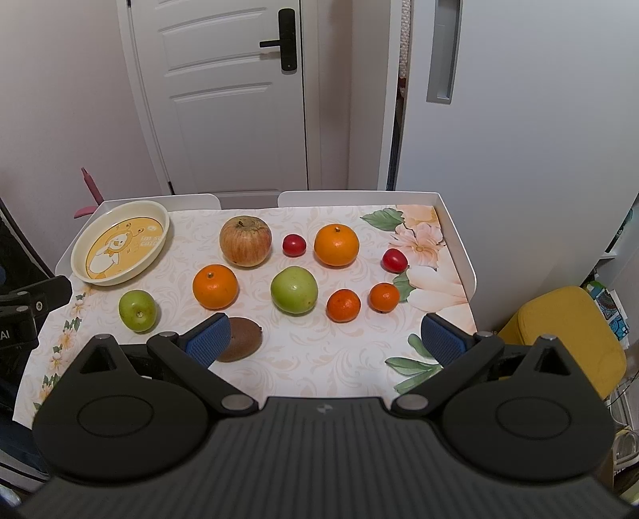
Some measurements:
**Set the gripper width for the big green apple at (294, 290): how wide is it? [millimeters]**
It's about 55 millimeters across.

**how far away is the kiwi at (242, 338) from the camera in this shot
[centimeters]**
Approximately 29.8 centimeters.

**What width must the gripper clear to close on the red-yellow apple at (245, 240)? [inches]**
My estimate is 2.8 inches.

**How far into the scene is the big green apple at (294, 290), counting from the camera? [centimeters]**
About 33.1 centimeters.

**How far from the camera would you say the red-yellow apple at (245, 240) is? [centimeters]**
Maybe 37.1 centimeters.

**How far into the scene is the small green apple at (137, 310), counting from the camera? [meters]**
It's roughly 0.309 meters from the lens.

